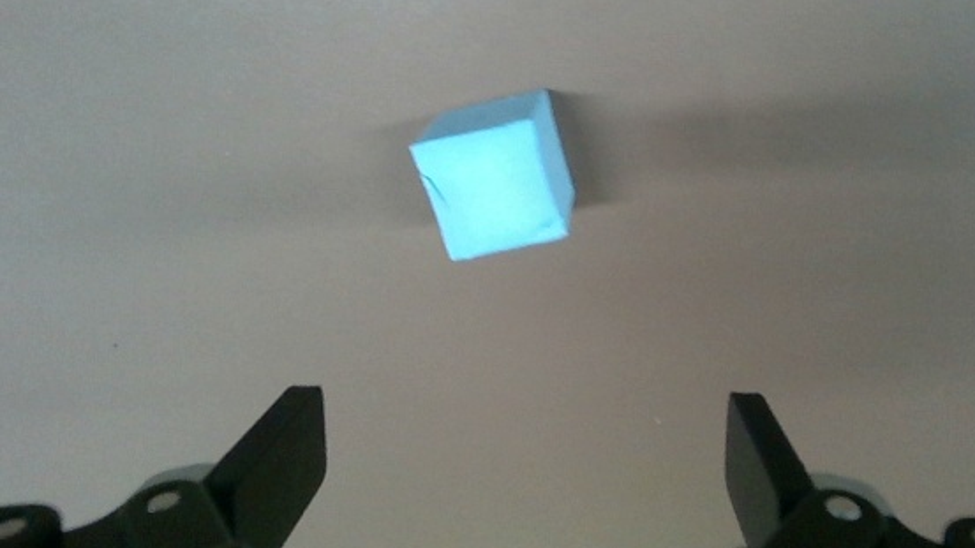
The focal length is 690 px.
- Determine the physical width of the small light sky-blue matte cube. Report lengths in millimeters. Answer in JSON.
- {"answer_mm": 72}
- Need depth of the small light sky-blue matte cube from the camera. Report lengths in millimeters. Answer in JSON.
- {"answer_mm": 316}
